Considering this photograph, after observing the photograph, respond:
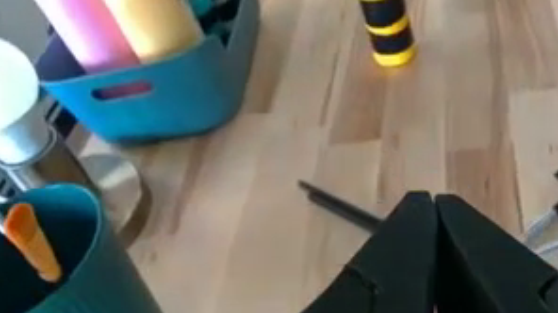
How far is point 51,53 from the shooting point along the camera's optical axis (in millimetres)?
489

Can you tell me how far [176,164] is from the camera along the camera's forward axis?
47.2cm

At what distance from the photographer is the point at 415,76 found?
0.450 meters

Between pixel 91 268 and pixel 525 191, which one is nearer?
pixel 91 268

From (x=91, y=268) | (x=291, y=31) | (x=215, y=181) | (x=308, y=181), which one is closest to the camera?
(x=91, y=268)

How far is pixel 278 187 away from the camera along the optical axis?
0.416 meters

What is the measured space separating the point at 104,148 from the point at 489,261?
0.467 m

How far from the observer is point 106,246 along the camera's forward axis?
28.7cm

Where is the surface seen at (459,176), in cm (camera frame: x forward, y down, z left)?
(36.7, 1.2, -11.1)

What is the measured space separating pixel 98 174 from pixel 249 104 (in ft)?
0.400

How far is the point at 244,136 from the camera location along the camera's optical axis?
1.533ft

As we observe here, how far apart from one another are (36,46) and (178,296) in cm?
265.5

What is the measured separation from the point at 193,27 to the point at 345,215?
180mm

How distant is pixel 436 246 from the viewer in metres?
0.083

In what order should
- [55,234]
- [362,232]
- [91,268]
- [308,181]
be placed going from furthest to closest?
1. [308,181]
2. [362,232]
3. [55,234]
4. [91,268]

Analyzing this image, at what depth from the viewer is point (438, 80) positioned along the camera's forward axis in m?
0.437

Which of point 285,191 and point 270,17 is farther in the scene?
point 270,17

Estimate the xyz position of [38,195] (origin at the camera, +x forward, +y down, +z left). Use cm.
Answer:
(31.7, 1.8, 11.3)

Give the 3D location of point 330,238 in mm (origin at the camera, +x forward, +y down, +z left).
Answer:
(370, 49, -32)

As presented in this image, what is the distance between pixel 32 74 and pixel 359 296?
344 mm

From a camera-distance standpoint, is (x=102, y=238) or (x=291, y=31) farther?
(x=291, y=31)

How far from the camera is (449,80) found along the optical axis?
43.3 cm

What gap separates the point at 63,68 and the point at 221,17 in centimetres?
13.5
